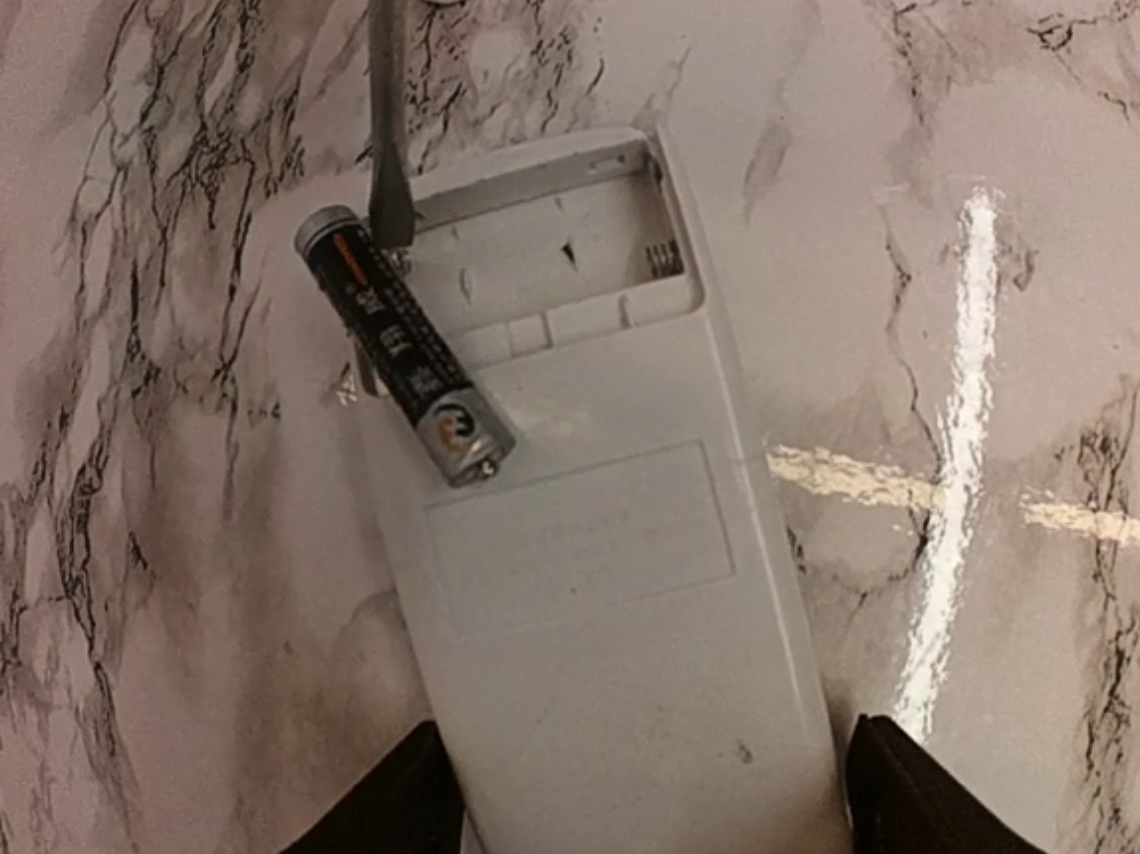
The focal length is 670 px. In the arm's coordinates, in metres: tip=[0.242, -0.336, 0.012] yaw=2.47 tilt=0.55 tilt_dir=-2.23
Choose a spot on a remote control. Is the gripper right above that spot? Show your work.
Remote control: at (598, 576)
Spot straight below the gripper: (655, 757)
Error right in the picture: about -0.006 m
Error up in the picture: about 0.031 m
Picture right, in the arm's axes = (cos(yaw), sin(yaw)) = (cos(2.47), sin(2.47)) = (-0.783, 0.622)
Picture up, in the arm's axes = (-sin(yaw), cos(yaw)) = (-0.622, -0.783)
Move = error right * picture right + error up * picture up = -0.006 * (-0.783, 0.622) + 0.031 * (-0.622, -0.783) = (-0.015, -0.028) m
Goal = tip + move = (0.242, -0.336) + (-0.015, -0.028) = (0.227, -0.364) m
Length of the move = sqrt((-0.015)^2 + (-0.028)^2) = 0.032 m
Lined up (within 0.02 m)? 0.032 >= 0.02, so no
